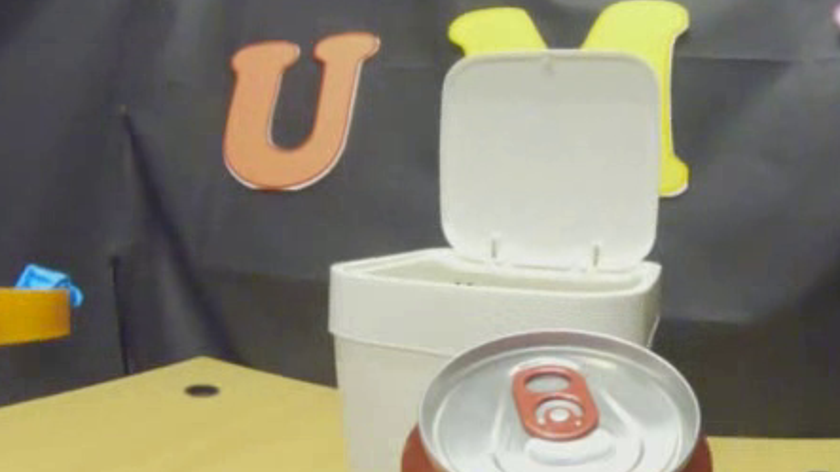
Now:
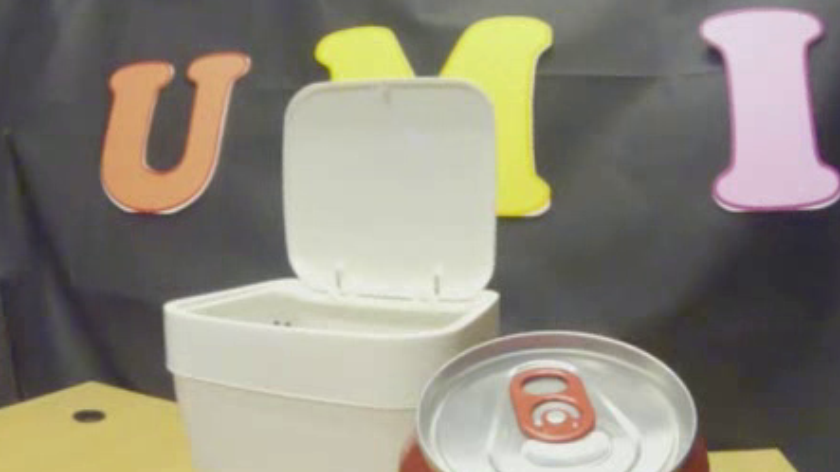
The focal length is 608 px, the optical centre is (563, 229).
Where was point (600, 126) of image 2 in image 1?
[737, 109]
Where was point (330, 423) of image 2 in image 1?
hidden
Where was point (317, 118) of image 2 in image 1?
[477, 88]
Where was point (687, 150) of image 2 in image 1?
[823, 134]
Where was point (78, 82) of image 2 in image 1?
[198, 62]
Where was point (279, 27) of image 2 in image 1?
[408, 8]
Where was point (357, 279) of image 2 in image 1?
[513, 249]
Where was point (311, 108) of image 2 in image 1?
[470, 79]
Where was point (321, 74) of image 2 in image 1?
[456, 53]
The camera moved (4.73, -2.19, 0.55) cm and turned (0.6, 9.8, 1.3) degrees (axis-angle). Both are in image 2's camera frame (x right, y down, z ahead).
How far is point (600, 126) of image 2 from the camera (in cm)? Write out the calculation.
In image 1: (737, 109)
Lens distortion: too large to triangulate
Depth ≈ 78.6 cm
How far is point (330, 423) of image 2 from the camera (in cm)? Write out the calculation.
In image 1: hidden, so can't triangulate
Depth ≈ 31.5 cm
